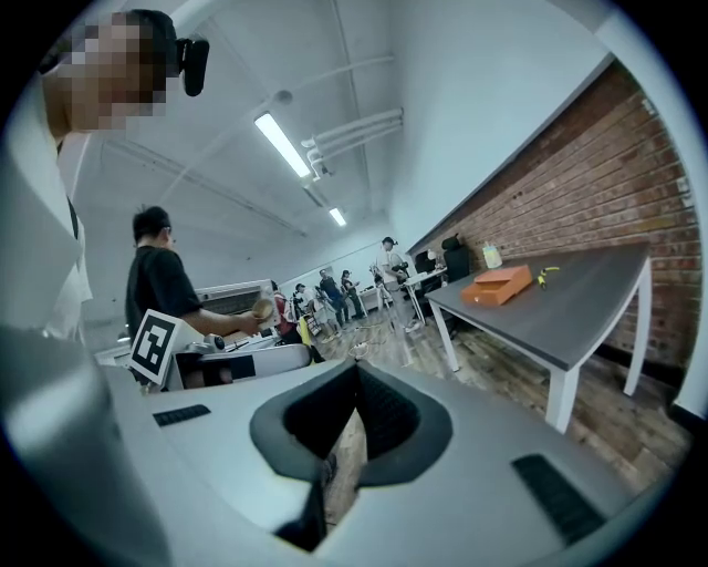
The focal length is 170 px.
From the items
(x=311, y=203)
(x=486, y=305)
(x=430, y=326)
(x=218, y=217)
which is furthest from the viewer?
(x=311, y=203)

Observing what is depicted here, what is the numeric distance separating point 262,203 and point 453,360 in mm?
3898

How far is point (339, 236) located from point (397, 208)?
7.034 ft

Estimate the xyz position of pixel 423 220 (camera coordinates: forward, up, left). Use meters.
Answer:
(2.595, 0.990, -1.114)

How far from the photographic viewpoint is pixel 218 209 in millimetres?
2442

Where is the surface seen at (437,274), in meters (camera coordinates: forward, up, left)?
(2.403, 0.097, -1.238)

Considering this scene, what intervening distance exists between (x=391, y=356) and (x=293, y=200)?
3497 millimetres

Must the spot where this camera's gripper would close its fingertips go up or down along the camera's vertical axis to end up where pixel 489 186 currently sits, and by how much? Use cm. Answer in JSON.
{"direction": "up", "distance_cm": 84.3}

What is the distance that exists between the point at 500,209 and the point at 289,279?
5.242 m

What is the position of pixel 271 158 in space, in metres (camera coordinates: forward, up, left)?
(2.027, 1.817, 1.264)

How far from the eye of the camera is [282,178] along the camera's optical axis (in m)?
2.552

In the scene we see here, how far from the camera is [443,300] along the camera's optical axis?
93.2 centimetres

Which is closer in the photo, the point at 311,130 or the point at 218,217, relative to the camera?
the point at 311,130

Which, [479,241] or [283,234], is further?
[283,234]

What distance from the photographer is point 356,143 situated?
1759 mm

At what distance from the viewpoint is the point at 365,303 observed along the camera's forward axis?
5100 mm

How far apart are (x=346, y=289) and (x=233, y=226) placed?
324.2cm

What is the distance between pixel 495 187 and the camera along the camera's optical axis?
102.7 cm

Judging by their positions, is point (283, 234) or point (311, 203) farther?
point (283, 234)

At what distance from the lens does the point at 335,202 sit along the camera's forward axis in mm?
3762

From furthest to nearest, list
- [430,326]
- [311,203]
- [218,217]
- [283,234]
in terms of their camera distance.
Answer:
[283,234] → [311,203] → [218,217] → [430,326]

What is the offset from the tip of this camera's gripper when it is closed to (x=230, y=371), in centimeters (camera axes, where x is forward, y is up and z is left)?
(0.9, -2.7, 10.3)

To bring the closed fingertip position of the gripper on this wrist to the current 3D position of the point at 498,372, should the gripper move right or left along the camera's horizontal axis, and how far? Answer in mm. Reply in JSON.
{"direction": "right", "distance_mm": 1068}

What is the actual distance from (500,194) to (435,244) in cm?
178.6

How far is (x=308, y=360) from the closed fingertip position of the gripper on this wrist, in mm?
65

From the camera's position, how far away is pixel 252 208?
2.858m

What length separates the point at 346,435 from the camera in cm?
103.3
